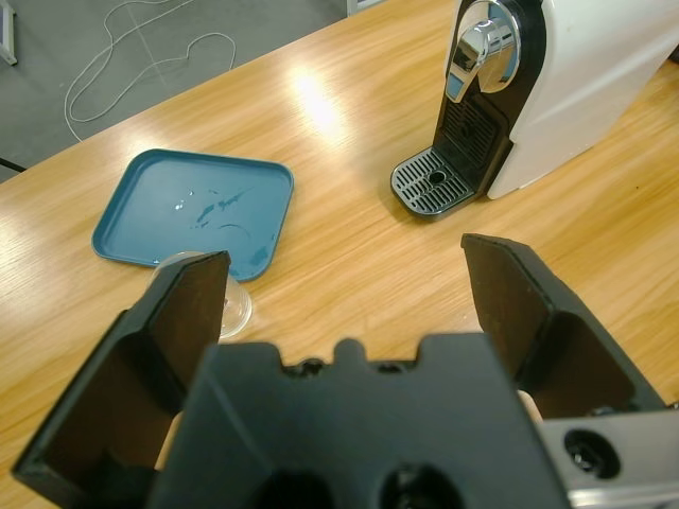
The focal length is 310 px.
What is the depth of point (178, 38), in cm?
176.4
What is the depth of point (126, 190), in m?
0.430
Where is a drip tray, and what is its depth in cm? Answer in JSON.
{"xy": [428, 186], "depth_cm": 37.4}
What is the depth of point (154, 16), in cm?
187.3
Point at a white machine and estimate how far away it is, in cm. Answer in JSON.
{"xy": [545, 73], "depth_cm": 21.9}
